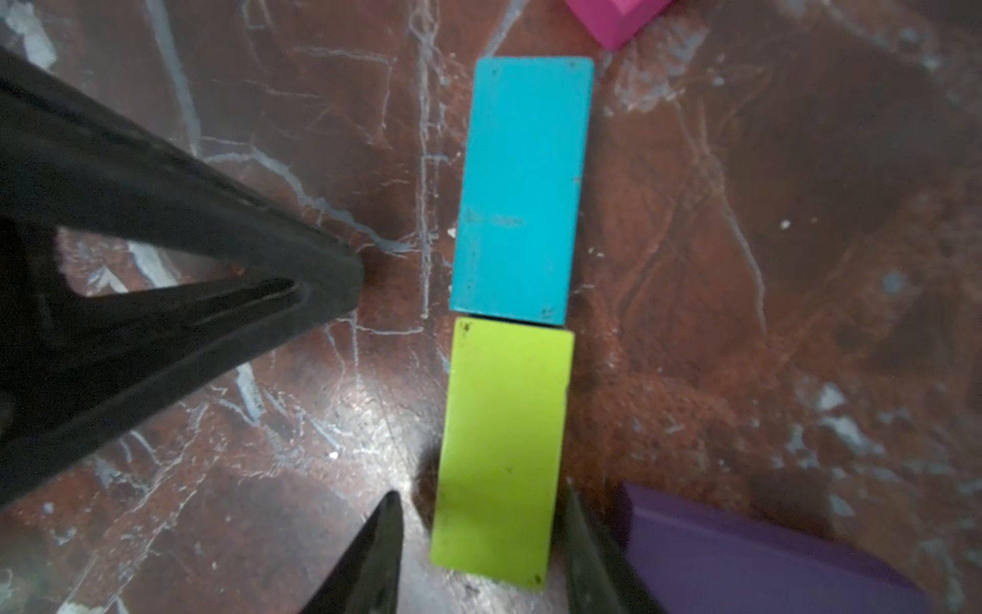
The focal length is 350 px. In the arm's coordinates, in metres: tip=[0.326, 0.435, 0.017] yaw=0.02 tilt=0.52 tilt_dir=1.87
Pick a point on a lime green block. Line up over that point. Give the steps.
Lime green block: pixel (509, 361)
Spot straight below the gripper: (481, 505)
Offset right in the picture ≈ 0.009 m
Offset up in the picture ≈ 0.039 m
Picture right, in the arm's axes = (cos(yaw), sin(yaw)) = (cos(0.02), sin(0.02)) = (1.000, 0.020)
Picture up, in the arm's axes = (-sin(yaw), cos(yaw)) = (-0.020, 1.000)
Move = offset right · picture right + offset up · picture up = 0.009 · (1.000, 0.020) + 0.039 · (-0.020, 1.000) = (0.008, 0.039) m
Target = tip + move = (0.326, 0.435) + (0.008, 0.039) = (0.334, 0.474) m
Distance to move = √(0.008² + 0.039²) = 0.040 m
Lined up to begin with (within 0.02 m)? 0.040 ≥ 0.02, so no
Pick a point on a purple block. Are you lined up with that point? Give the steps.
Purple block: pixel (714, 561)
Spot straight below the gripper: (481, 505)
Offset right in the picture ≈ 0.055 m
Offset up in the picture ≈ -0.003 m
Picture right, in the arm's axes = (cos(yaw), sin(yaw)) = (cos(0.02), sin(0.02)) = (1.000, 0.020)
Picture up, in the arm's axes = (-sin(yaw), cos(yaw)) = (-0.020, 1.000)
Move = offset right · picture right + offset up · picture up = 0.055 · (1.000, 0.020) + (-0.003) · (-0.020, 1.000) = (0.055, -0.002) m
Target = tip + move = (0.326, 0.435) + (0.055, -0.002) = (0.381, 0.433) m
Distance to move = √(0.055² + (-0.002)²) = 0.055 m
Lined up (within 0.02 m)? 0.055 ≥ 0.02, so no
